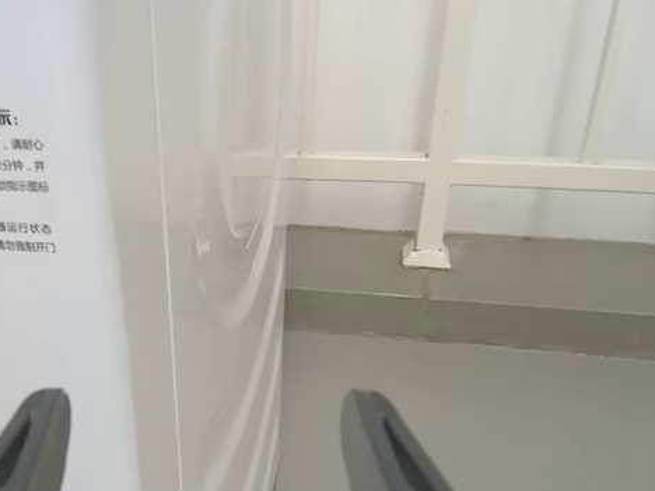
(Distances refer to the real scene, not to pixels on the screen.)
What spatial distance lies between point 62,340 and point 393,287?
3.123 feet

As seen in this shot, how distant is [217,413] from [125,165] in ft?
0.709

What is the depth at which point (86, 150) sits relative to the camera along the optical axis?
20.3 cm

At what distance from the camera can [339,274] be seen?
1.194 meters

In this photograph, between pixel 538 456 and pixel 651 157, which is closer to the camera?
pixel 538 456

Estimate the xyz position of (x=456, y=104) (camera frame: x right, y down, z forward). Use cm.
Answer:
(18.8, -21.0, 115.6)

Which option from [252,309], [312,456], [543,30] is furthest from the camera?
[543,30]

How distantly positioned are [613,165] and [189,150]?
1.023 metres

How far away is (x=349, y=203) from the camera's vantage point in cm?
132.5

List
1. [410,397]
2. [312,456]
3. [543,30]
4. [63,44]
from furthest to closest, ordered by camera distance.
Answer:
[543,30] > [410,397] > [312,456] > [63,44]

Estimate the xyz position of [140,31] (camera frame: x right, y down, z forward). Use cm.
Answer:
(-6.0, -6.9, 22.5)

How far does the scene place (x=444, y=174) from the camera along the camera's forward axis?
120.8 cm

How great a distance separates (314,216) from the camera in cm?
134.3

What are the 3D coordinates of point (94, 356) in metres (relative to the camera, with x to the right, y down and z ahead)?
(-0.081, 0.038, 0.229)

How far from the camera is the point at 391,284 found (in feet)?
3.833

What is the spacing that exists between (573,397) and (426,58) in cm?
59.5

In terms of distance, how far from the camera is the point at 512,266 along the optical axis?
4.107 feet

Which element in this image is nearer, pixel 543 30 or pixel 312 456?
pixel 312 456

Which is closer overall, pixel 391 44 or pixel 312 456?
pixel 312 456

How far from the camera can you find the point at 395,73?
1.262 meters

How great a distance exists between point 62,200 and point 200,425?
177 millimetres

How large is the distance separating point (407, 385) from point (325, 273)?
26.5cm

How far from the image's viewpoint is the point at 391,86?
1268mm
